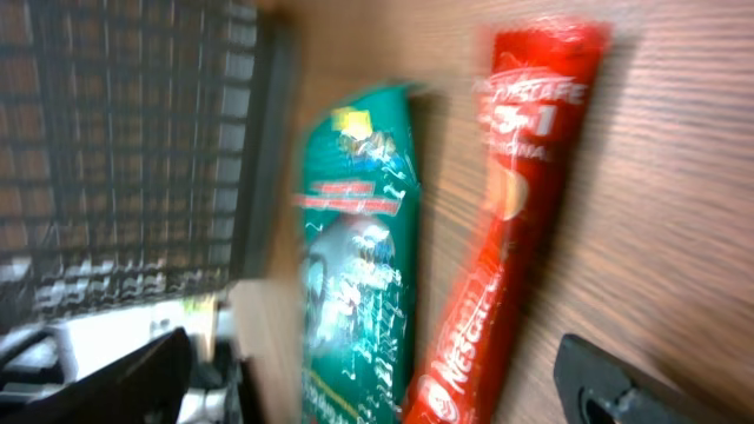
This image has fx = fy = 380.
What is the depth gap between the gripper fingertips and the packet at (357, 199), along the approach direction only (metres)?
0.123
